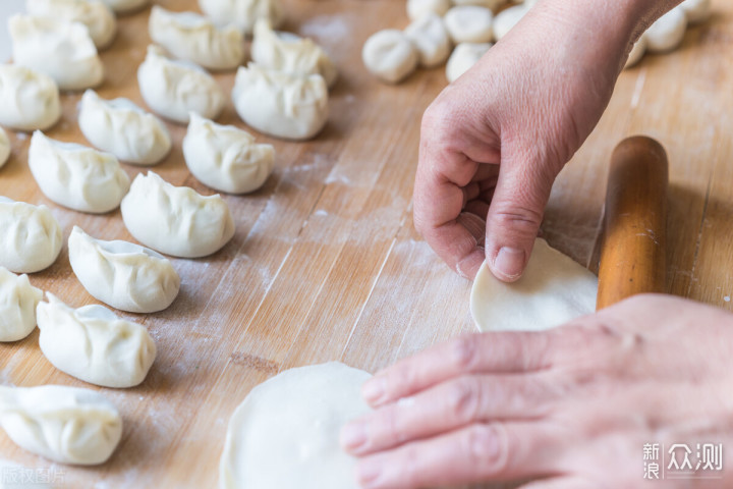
distance camera the rolling pin seen at column 634, row 221
A) 21.3 in
B) 100.2 in
C) 217.5 in
D) 46.2 in
A
Work out how far the pleated dumpling seen at column 176, row 218 is from the camera's viewpoint.
A) 15.0 in
B) 22.3 in
B
depth of the flattened dough disc seen at column 534, row 293
A) 21.5 in
B) 5.6 in
C) 13.7 in
D) 8.7 in
A
What distance is the dumpling seen at column 94, row 343 from the camera at?
A) 74.6 in
B) 10.5 in
C) 38.8 in
D) 20.2 in
D
How distant is the pleated dumpling seen at column 176, row 218 from the flattened dough disc seen at column 534, row 293?
A) 4.1 in
B) 7.4 in
B
Which one is more distant from the lens: the point at column 636, row 180 or the point at column 319, row 24?
A) the point at column 319, row 24
B) the point at column 636, row 180
A
Please tell me the depth of the point at column 480, row 94 as seen from the camera.
A) 6.9 in
B) 20.3 in
C) 11.8 in
D) 34.7 in
B
